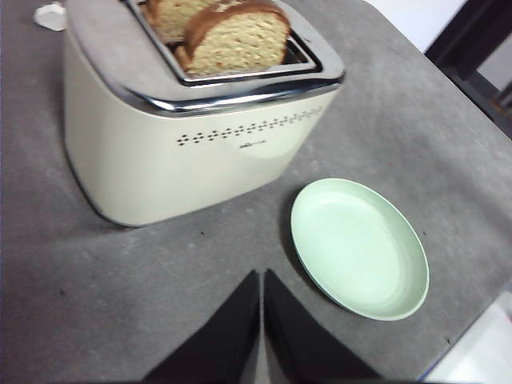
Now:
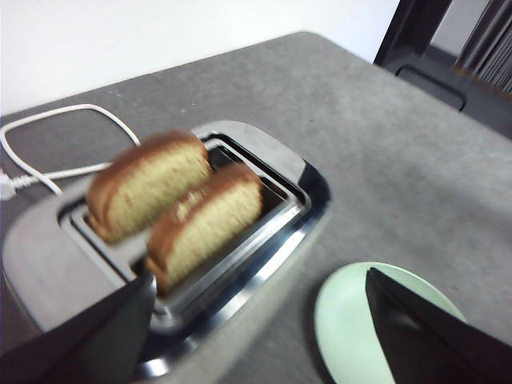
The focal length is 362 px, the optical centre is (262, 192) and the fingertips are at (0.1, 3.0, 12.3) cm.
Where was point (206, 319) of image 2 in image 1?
[214, 100]
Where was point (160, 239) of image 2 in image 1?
[198, 22]
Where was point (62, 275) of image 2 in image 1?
[110, 26]
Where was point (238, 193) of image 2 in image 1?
[270, 22]
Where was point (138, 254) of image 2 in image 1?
[173, 42]
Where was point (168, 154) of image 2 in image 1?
out of view
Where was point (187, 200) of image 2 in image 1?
[228, 3]
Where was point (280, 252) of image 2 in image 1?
[289, 85]
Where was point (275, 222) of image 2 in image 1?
[291, 68]
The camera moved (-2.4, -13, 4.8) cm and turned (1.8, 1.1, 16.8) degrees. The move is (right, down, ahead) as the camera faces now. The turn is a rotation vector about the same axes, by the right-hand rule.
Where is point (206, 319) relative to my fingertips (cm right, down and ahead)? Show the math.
In image 1: (214, 100)
Lens distortion: small
Without the rotation = (214, 100) rotated by (-1.8, -1.1, -16.8) degrees = (185, 130)
Disparity in y = 130 − 319 = -189 px
Pixels from centre = 130 − 192 = -62 px
Depth = (focal length × move down − pixels from centre × move ahead) / disparity = (362 × (-13) − (-62) × 4.8) / (-189) = (-4706 − (-297.6)) / (-189) = -4408.4 / (-189) = 23.3 cm
Right of the camera = (x − centre x) × depth / focal length = (206 − 262) × 23.3 / 362 = -3.6 cm
Down from the camera = (y − centre y) × depth / focal length = (319 − 192) × 23.3 / 362 = 8.2 cm
From the fingertips = (right, down, depth) − fingertips = (-3.6, 8.2, 23.3) − (0.1, 3.0, 12.3) = (-3.7, 5.2, 11.0) cm
Would closing now pinch that exact spot? no
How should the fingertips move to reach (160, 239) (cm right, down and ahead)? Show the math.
In image 1: (198, 22)
Lens distortion: small
Without the rotation = (198, 22) rotated by (-1.8, -1.1, -16.8) degrees = (147, 61)
Disparity in y = 61 − 239 = -178 px
Pixels from centre = 61 − 192 = -131 px
Depth = (focal length × move down − pixels from centre × move ahead) / disparity = (362 × (-13) − (-131) × 4.8) / (-178) = (-4706 − (-628.8)) / (-178) = -4077.2 / (-178) = 22.9 cm
Right of the camera = (x − centre x) × depth / focal length = (160 − 262) × 22.9 / 362 = -6.5 cm
Down from the camera = (y − centre y) × depth / focal length = (239 − 192) × 22.9 / 362 = 3.0 cm
From the fingertips = (right, down, depth) − fingertips = (-6.5, 3.0, 22.9) − (0.1, 3.0, 12.3) = (-6.6, 0.0, 10.6) cm
Would closing now pinch that exact spot? no
